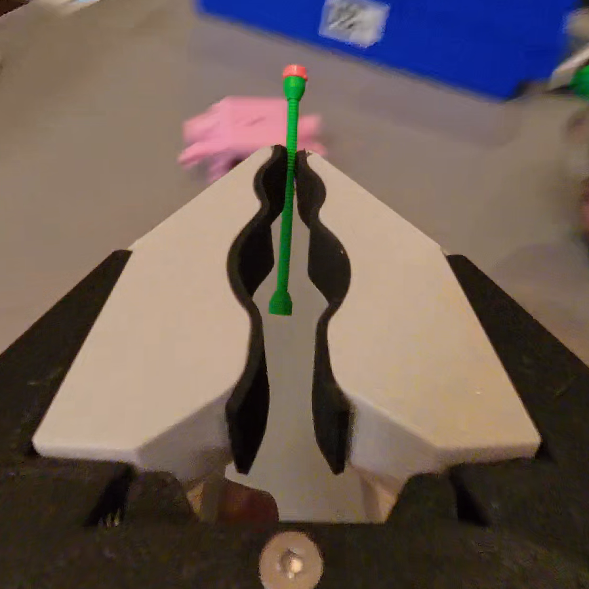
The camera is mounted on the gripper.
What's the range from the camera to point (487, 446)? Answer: 6.9cm
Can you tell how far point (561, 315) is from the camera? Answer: 27.7cm
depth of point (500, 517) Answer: 6.3cm
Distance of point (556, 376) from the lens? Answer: 7.6cm
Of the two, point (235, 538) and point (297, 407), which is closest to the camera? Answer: point (235, 538)
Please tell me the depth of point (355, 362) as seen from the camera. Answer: 7.8cm
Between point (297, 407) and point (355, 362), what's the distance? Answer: 15.9cm
